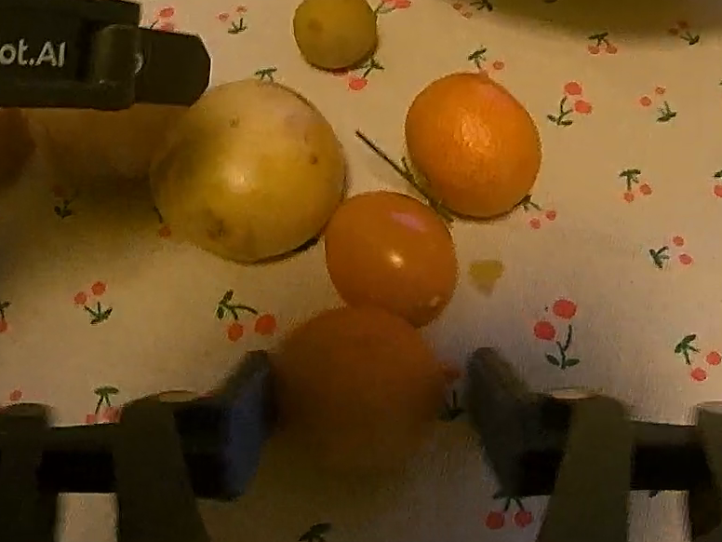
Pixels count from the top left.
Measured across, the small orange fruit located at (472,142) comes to 3.2 centimeters.
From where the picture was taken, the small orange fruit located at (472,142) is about 17.1 centimeters away.
